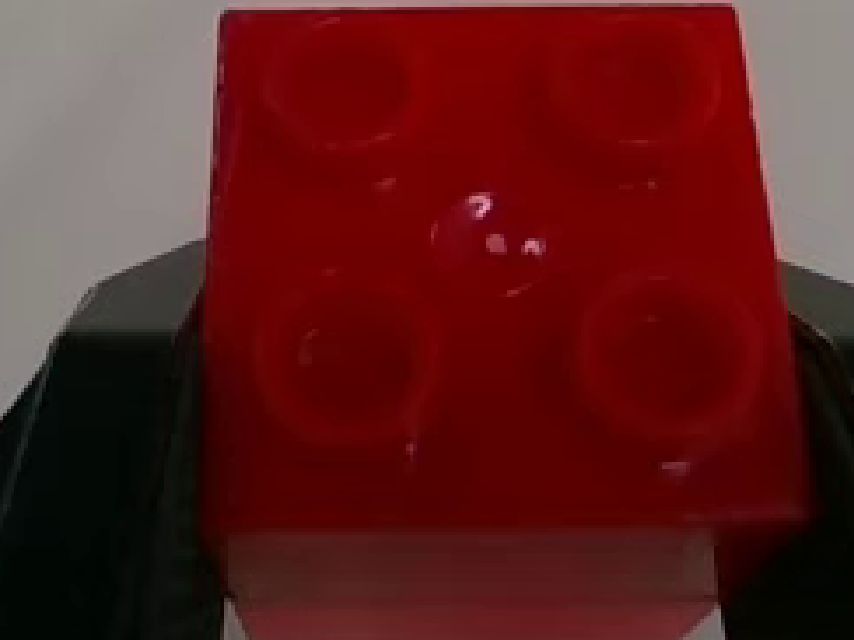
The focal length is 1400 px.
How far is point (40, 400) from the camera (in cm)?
7.0
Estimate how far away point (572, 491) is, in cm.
7.1
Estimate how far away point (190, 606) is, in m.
0.07
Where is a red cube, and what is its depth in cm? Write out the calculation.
Location: (502, 344)
Edge pixels: (204, 326), (785, 326)
Span in pixels = 785 - 204 = 581 px
Actual span ~ 3.2 cm
Depth = focal length * actual span / span in pixels = 1400 * 3.2 / 581 = 7.7 cm
